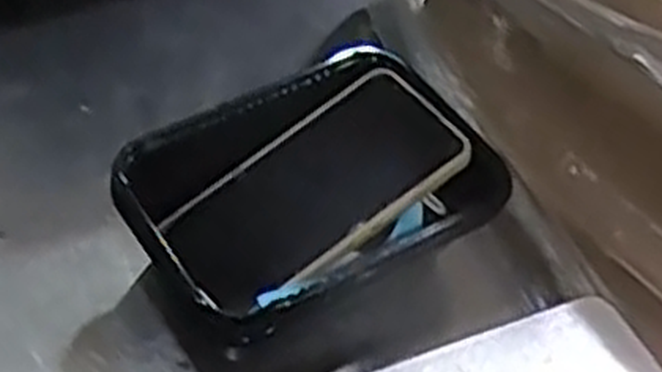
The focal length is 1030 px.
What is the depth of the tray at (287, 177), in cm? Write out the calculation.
Opposite edges: (151, 264), (452, 109)
Actual size ≈ 18.0 cm
Size in the image = √((452 - 151)² + (264 - 109)²) = 339 px
Distance from the camera = focal length · actual size / size in the image = 1030 · 18.0 / 339 = 54.7 cm
